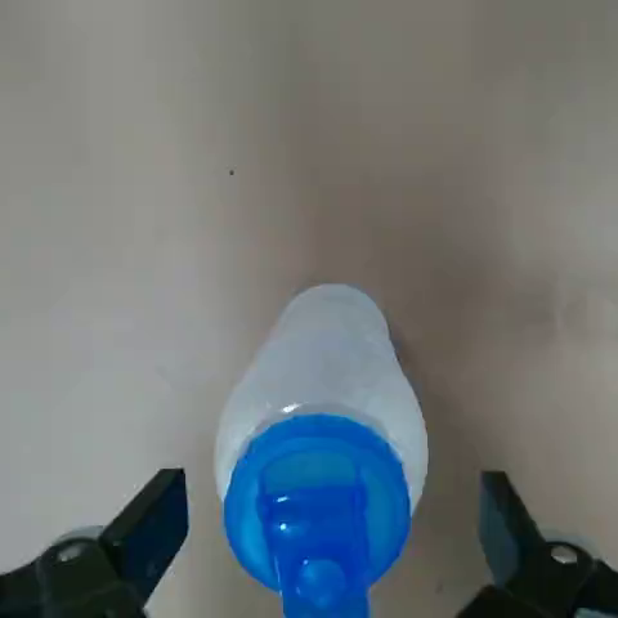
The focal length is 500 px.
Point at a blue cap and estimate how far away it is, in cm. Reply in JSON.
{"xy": [316, 505], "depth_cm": 12.5}
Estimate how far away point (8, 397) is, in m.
0.400
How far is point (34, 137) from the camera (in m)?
0.364
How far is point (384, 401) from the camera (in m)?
0.168
